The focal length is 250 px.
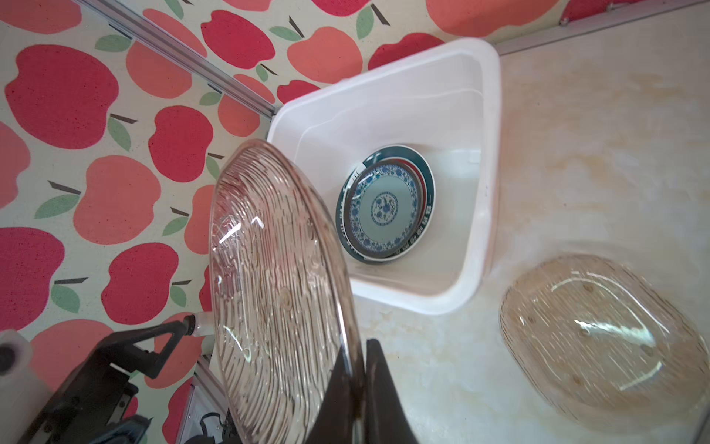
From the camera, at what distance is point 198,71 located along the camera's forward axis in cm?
65.6

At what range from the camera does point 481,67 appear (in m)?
0.212

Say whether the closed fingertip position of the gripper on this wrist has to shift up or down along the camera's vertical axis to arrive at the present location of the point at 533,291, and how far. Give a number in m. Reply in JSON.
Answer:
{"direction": "down", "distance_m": 0.040}

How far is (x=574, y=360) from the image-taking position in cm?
26.6

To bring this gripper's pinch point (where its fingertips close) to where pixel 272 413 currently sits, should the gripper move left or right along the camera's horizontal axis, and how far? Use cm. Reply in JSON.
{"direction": "left", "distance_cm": 4.7}

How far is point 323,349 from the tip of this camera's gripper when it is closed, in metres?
0.033

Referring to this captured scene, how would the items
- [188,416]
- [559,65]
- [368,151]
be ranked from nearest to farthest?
[559,65]
[368,151]
[188,416]

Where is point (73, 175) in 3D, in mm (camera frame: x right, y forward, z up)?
(-583, 507, 69)

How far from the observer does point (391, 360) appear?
1.265ft

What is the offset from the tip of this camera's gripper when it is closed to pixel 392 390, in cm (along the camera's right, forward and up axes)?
(1.0, -2.9, 0.7)

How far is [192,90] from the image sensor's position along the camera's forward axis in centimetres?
66.3

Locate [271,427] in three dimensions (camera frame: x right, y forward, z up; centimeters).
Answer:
(-4.8, 13.7, -11.2)

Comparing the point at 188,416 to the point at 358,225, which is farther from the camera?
the point at 188,416

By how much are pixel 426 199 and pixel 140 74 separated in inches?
27.77

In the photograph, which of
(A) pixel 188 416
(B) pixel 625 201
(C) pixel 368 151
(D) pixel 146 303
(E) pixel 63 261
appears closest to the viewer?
(B) pixel 625 201

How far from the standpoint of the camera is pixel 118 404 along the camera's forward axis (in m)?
0.261

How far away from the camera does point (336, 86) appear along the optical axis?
12.54 inches

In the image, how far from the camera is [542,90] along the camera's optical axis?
1.119 feet

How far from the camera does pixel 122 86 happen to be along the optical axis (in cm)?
55.5

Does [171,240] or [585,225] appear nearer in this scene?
[585,225]

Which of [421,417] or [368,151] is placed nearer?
[421,417]

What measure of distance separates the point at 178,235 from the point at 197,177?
15.4cm

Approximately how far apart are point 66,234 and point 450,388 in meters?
0.760

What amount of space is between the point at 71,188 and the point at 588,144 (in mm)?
889

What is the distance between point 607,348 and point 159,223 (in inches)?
33.43

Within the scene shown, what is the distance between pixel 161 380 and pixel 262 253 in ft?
2.623

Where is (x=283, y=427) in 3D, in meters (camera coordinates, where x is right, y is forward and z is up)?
(-0.040, 0.131, -0.107)
